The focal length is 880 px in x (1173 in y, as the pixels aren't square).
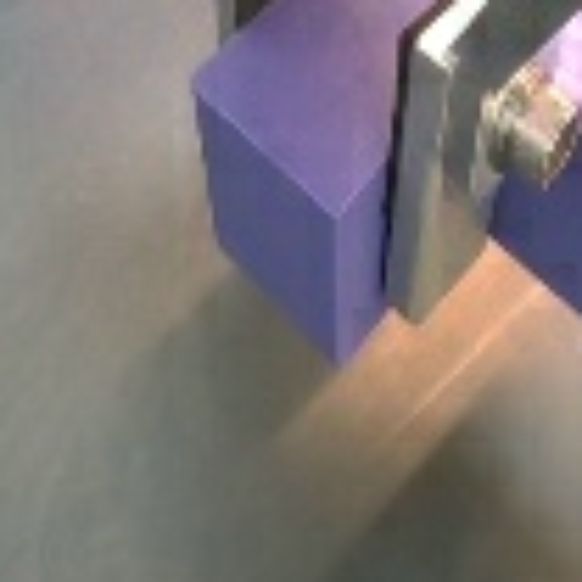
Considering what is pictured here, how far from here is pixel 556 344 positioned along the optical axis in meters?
0.215

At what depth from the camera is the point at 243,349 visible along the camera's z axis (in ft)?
0.711

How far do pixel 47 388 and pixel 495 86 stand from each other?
0.133m

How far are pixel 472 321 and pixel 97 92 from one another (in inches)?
4.85

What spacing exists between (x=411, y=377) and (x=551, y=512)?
1.58 inches

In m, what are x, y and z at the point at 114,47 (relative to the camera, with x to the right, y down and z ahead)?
(-0.054, -0.056, 0.273)

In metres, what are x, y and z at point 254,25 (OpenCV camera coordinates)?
(-0.006, -0.032, 0.145)

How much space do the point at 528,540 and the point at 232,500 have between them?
0.066 meters

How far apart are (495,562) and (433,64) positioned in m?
0.101

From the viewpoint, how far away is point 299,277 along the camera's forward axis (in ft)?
0.471

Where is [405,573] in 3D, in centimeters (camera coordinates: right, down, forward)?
(2.5, 4.6, 18.7)

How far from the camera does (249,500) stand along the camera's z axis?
196 mm

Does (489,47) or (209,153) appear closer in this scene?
(489,47)

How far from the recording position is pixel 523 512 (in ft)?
0.633

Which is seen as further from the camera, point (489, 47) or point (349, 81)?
point (349, 81)

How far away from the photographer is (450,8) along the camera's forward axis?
0.400ft

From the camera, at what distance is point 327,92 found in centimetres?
13.9

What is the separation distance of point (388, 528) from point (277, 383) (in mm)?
39

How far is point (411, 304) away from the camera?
143 mm

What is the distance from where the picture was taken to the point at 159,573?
189 mm
